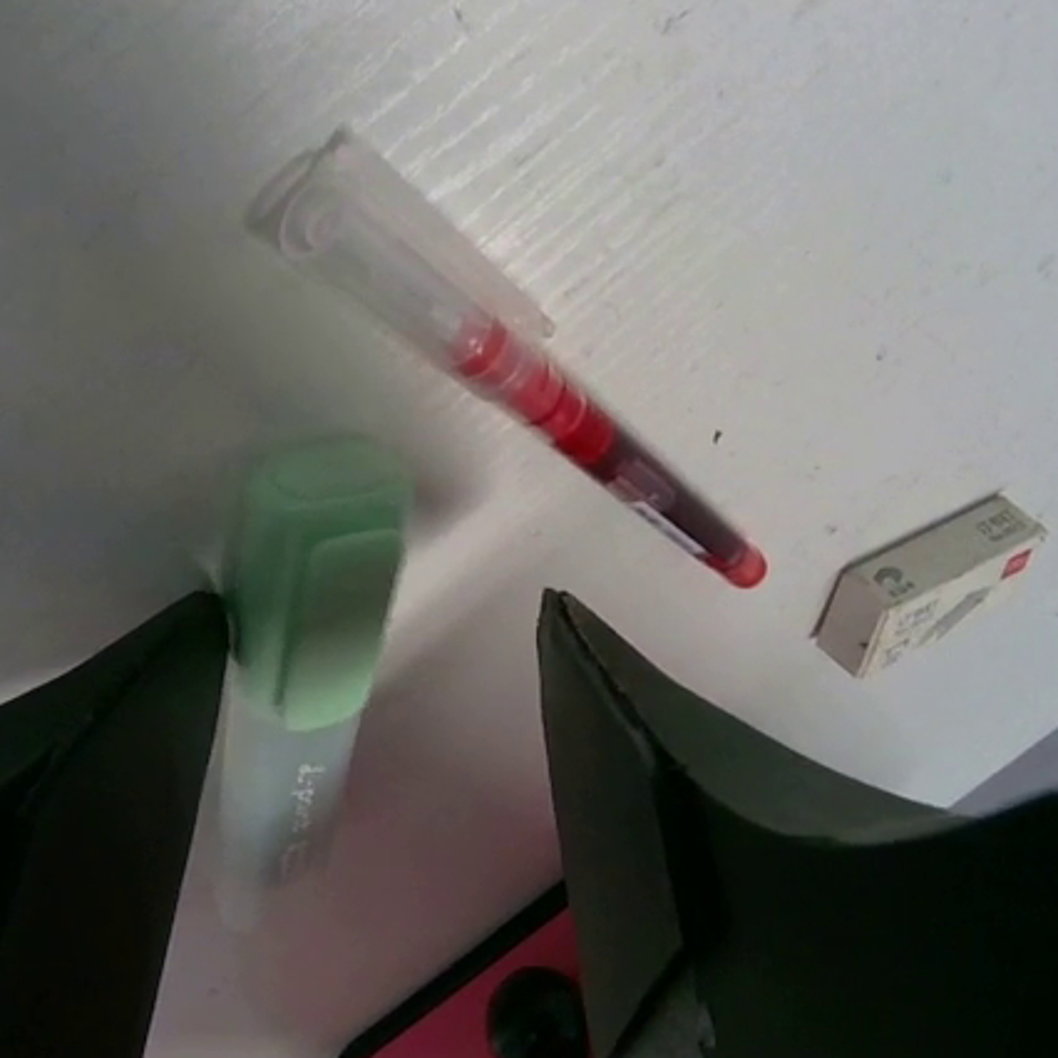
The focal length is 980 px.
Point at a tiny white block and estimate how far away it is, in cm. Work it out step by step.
Location: (932, 584)
Edge pixels: (817, 644), (1034, 519)
Size in the image = √((1034 − 817)² + (644 − 519)²) = 250 px
Real size ≈ 6.4 cm
Depth = focal length × real size ÷ size in the image = 980 × 6.4 ÷ 250 = 25.1 cm
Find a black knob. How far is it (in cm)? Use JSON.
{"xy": [517, 1024], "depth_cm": 26.6}
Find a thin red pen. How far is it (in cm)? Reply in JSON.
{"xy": [542, 403], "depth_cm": 13.8}
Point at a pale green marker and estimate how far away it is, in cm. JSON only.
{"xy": [306, 639], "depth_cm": 13.5}
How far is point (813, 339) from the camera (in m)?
0.17
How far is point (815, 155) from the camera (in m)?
0.14
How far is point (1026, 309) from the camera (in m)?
0.20
